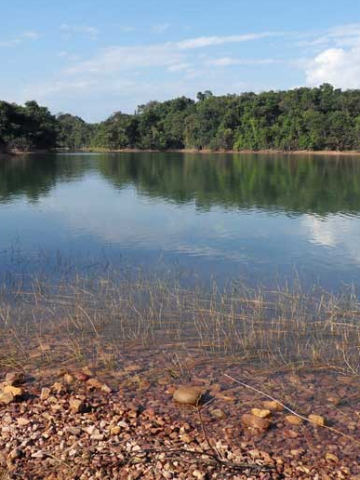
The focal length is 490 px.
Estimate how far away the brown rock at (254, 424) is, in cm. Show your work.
Edges: (241, 419), (269, 426)
Real size ≈ 37.9 cm
Size in pixels = √((269 - 241)² + (426 - 419)²) = 29 px
Depth = focal length × real size / size in pixels = 490 × 37.9 / 29 = 640.4 cm
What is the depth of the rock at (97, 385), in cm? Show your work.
Edges: (86, 382), (111, 389)
Real size ≈ 40.4 cm
Size in pixels = √((111 - 86)² + (389 - 382)²) = 26 px
Depth = focal length × real size / size in pixels = 490 × 40.4 / 26 = 761.4 cm
